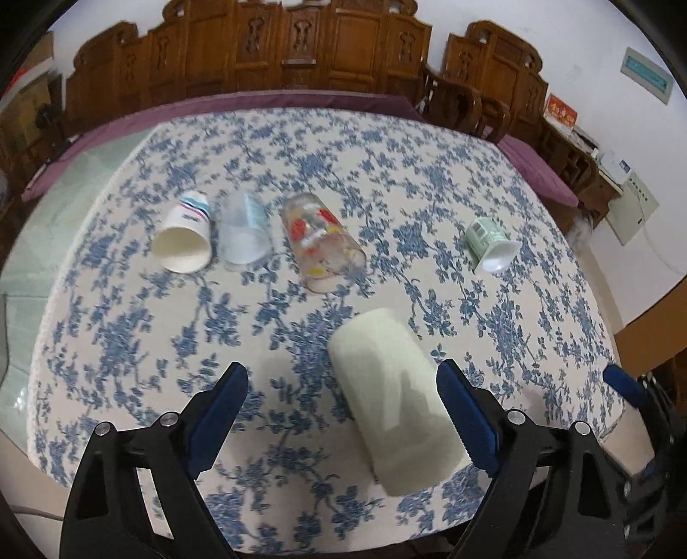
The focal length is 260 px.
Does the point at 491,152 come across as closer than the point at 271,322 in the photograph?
No

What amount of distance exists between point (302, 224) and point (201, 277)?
132mm

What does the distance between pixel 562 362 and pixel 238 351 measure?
42.0 centimetres

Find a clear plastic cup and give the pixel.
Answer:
(244, 232)

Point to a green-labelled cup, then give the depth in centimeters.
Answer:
(492, 245), 28.9 centimeters

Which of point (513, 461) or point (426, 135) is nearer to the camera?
point (513, 461)

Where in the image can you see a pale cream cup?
(393, 400)

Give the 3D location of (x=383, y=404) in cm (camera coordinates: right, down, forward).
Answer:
(2.8, 7.8, 17.2)

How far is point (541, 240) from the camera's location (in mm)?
408

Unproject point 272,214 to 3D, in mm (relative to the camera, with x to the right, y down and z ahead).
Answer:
(-95, -103, 332)

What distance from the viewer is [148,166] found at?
37.4 cm

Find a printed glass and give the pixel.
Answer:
(322, 245)

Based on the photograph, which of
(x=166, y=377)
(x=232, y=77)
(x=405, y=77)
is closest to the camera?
(x=166, y=377)

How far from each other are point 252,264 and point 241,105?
3.018 ft

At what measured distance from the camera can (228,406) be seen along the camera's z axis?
0.089 meters

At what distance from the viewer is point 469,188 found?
444 mm

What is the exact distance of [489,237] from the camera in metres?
0.302

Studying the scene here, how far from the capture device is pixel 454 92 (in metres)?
0.677

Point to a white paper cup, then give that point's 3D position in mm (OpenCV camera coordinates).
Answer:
[185,240], at (-169, -55, 242)

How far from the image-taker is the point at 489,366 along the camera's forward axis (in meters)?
0.261

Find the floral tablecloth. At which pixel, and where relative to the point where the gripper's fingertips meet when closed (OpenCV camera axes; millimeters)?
(429, 171), offset (165, -265, 318)

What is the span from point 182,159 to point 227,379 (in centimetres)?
48.4

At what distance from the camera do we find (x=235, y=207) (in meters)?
0.263
